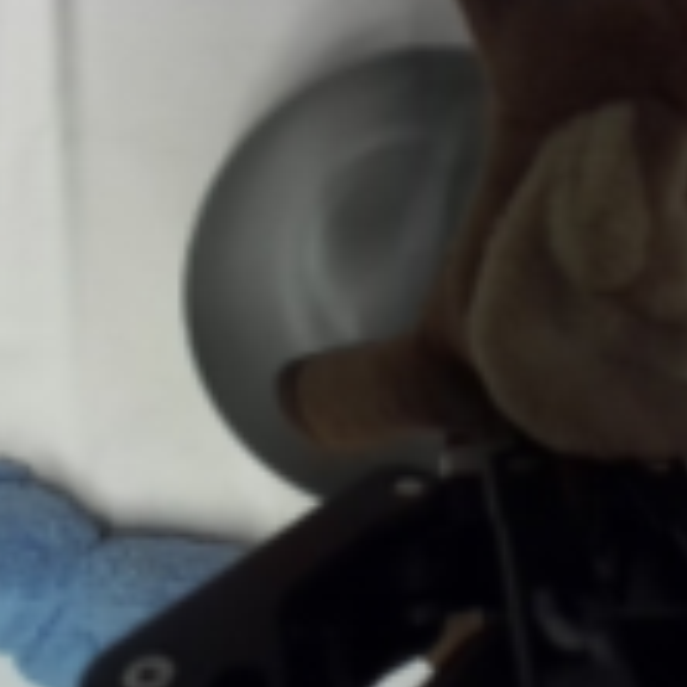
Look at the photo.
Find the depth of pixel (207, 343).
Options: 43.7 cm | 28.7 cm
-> 28.7 cm
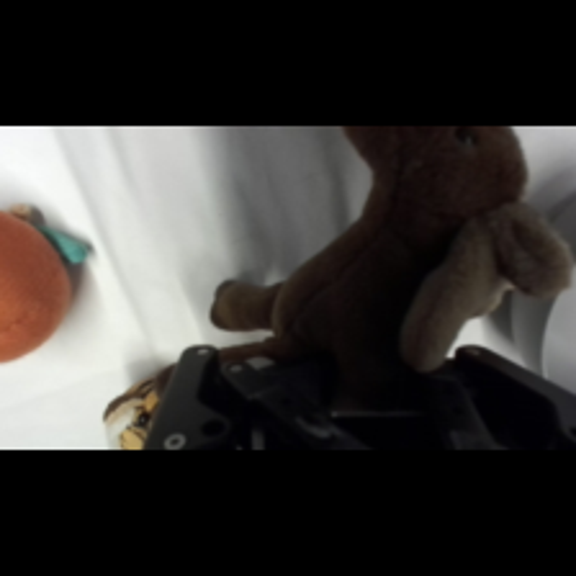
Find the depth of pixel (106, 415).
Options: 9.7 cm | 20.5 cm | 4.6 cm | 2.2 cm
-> 20.5 cm
